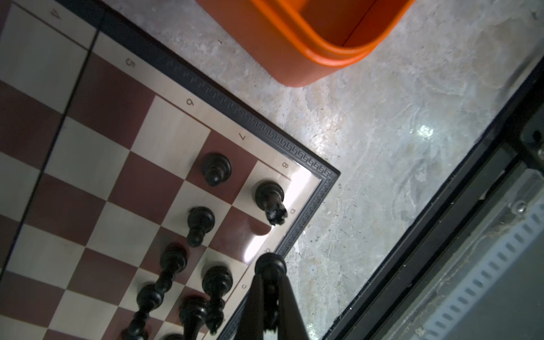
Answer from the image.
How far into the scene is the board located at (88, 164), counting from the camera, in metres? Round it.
0.10 m.
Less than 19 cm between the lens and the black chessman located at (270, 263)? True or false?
True.
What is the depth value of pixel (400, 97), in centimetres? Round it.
13 cm.
